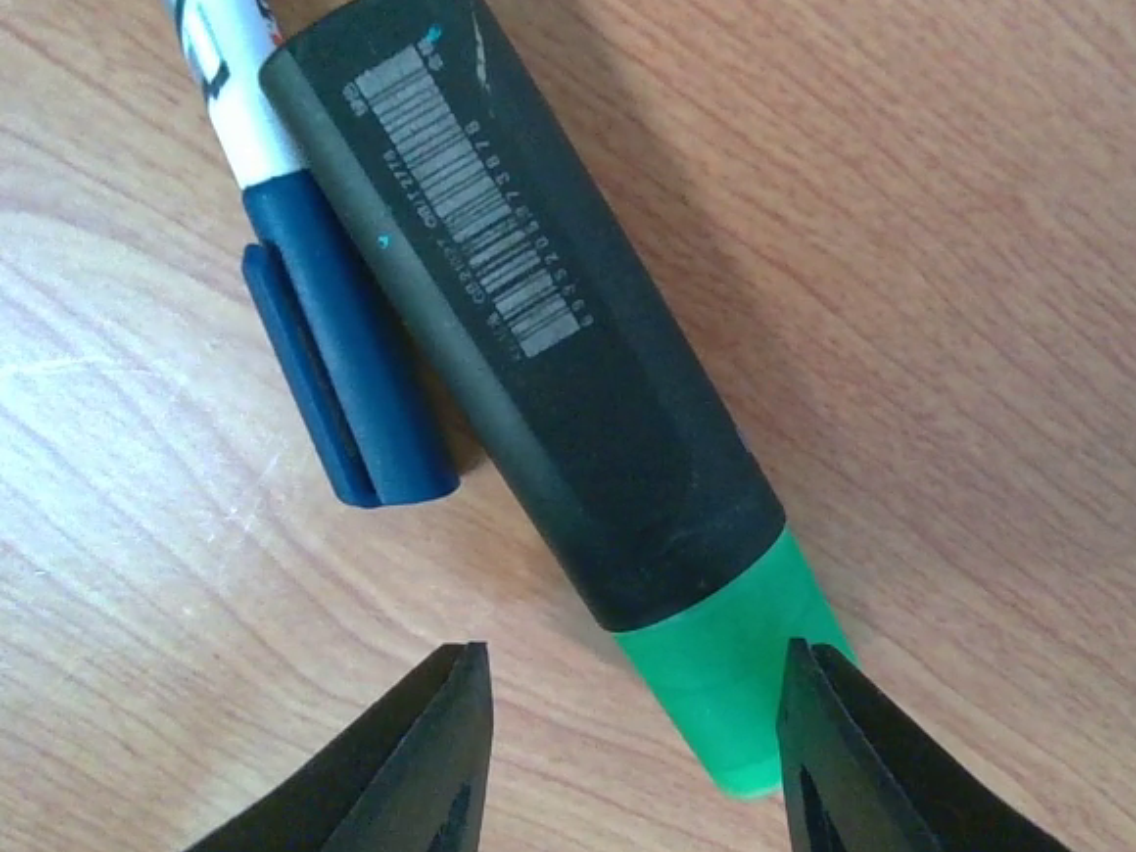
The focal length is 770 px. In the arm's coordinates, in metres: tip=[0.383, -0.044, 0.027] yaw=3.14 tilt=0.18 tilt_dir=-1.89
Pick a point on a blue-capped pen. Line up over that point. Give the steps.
Blue-capped pen: at (322, 343)
Where the gripper would land: (635, 672)
Offset right in the picture ≈ -0.036 m
Offset up in the picture ≈ 0.042 m
Picture right, in the arm's axes = (cos(yaw), sin(yaw)) = (cos(3.14), sin(3.14)) = (-1.000, 0.002)
Picture up, in the arm's axes = (-sin(yaw), cos(yaw)) = (-0.002, -1.000)
Move = offset right × picture right + offset up × picture up = -0.036 × (-1.000, 0.002) + 0.042 × (-0.002, -1.000) = (0.036, -0.042) m
New position = tip + move = (0.383, -0.044) + (0.036, -0.042) = (0.419, -0.086) m
Length of the move = √(0.036² + (-0.042)²) = 0.055 m
Lined up before the move (within 0.02 m)? 0.055 ≥ 0.02, so no
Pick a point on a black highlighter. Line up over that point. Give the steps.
Black highlighter: at (733, 676)
Where the gripper would land: (635, 672)
Offset right in the picture ≈ 0.012 m
Offset up in the picture ≈ 0.000 m
Picture right, in the arm's axes = (cos(yaw), sin(yaw)) = (cos(3.14), sin(3.14)) = (-1.000, 0.002)
Picture up, in the arm's axes = (-sin(yaw), cos(yaw)) = (-0.002, -1.000)
Move = offset right × picture right + offset up × picture up = 0.012 × (-1.000, 0.002) + 0.000 × (-0.002, -1.000) = (-0.012, 0.000) m
New position = tip + move = (0.383, -0.044) + (-0.012, 0.000) = (0.371, -0.044) m
Length of the move = √((-0.012)² + 0.000²) = 0.012 m
Lined up before the move (within 0.02 m)? 0.012 < 0.02, so yes
